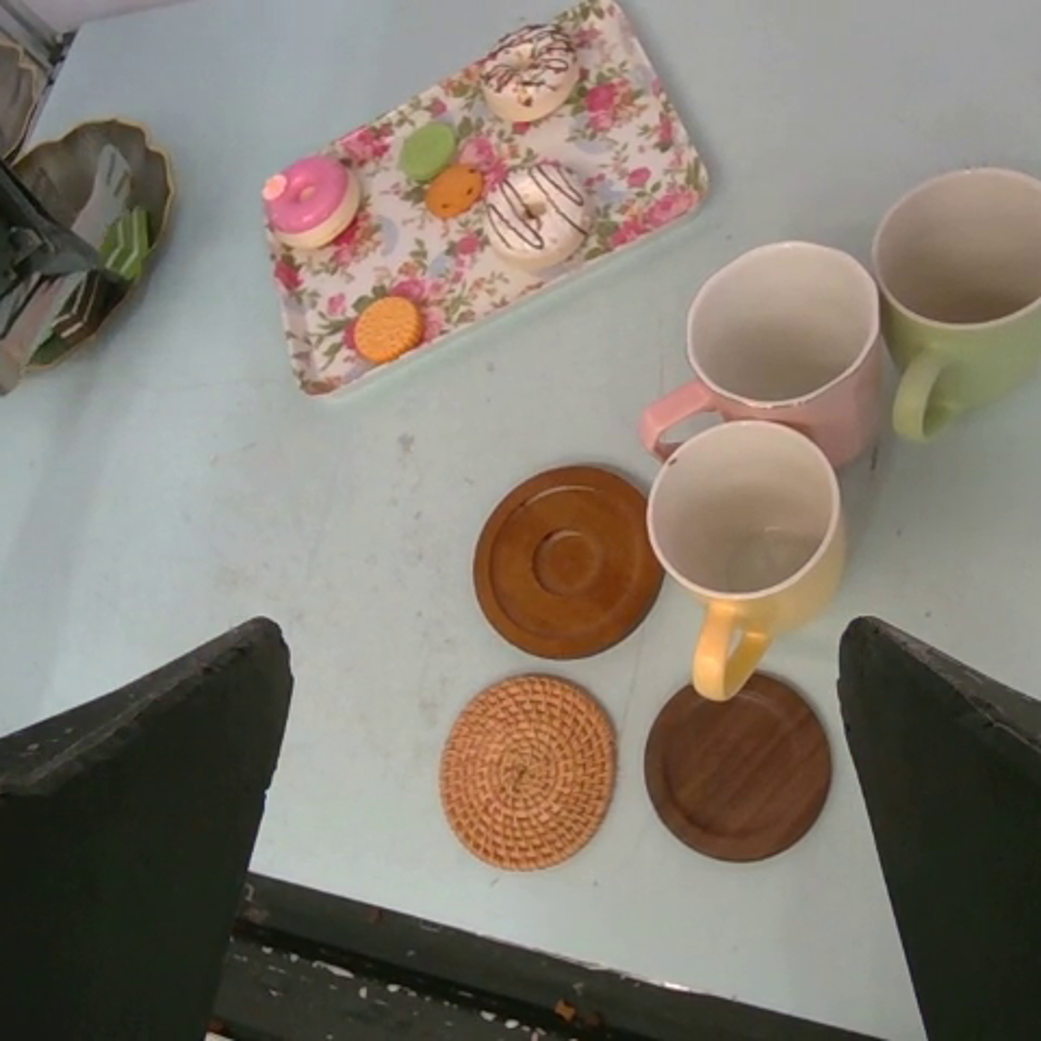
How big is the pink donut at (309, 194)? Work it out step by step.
Physical span ≈ 6.8 cm
Edge pixels: (271, 227), (351, 175)
Span in the image = √((351 − 271)² + (227 − 175)²) = 95 px
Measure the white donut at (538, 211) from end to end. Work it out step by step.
Physical span ≈ 6.4 cm
Edge pixels: (495, 248), (578, 185)
Span in the image = √((578 − 495)² + (248 − 185)²) = 104 px
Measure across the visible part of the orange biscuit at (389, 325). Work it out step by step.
Physical span ≈ 4.9 cm
Edge pixels: (355, 349), (417, 308)
Span in the image = √((417 − 355)² + (349 − 308)²) = 74 px
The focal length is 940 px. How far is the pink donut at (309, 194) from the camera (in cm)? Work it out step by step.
Distance from the camera = focal length × physical span / span in the image = 940 × 6.8 / 95 = 67.3 cm
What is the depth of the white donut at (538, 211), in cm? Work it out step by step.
Distance from the camera = focal length × physical span / span in the image = 940 × 6.4 / 104 = 57.8 cm
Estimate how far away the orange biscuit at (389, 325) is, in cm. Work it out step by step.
Distance from the camera = focal length × physical span / span in the image = 940 × 4.9 / 74 = 62.2 cm
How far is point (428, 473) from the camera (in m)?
0.578
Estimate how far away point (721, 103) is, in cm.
60.0
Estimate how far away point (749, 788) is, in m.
0.443
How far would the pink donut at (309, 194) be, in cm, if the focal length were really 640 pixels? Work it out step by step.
Distance from the camera = focal length × physical span / span in the image = 640 × 6.8 / 95 = 45.8 cm
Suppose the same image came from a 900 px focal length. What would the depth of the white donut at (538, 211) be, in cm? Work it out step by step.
Distance from the camera = focal length × physical span / span in the image = 900 × 6.4 / 104 = 55.4 cm
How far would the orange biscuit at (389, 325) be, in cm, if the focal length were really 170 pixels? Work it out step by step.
Distance from the camera = focal length × physical span / span in the image = 170 × 4.9 / 74 = 11.3 cm
